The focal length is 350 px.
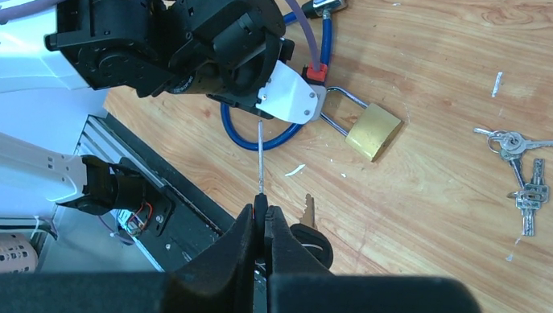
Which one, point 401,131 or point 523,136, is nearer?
point 523,136

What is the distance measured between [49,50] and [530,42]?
42.7 centimetres

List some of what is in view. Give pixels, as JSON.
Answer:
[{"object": "black-headed key", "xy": [312, 240]}]

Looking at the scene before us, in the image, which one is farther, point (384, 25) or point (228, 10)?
point (384, 25)

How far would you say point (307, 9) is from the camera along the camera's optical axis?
1.559 feet

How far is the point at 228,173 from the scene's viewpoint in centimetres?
54.2

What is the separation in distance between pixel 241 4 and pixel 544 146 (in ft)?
0.984

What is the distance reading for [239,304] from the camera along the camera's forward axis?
0.068 metres

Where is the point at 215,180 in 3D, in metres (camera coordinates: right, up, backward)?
(-0.098, -0.039, -0.555)

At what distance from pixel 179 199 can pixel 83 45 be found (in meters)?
0.378

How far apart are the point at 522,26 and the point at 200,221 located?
488mm

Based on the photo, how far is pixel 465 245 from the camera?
339 millimetres

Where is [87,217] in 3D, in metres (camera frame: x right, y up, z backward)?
(-0.423, -0.137, -0.769)

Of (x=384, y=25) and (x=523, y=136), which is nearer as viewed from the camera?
(x=523, y=136)

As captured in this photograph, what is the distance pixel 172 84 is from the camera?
321 millimetres

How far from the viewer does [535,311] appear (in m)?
0.298

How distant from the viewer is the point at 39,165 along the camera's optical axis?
457 mm

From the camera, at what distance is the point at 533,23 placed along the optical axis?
0.339 metres
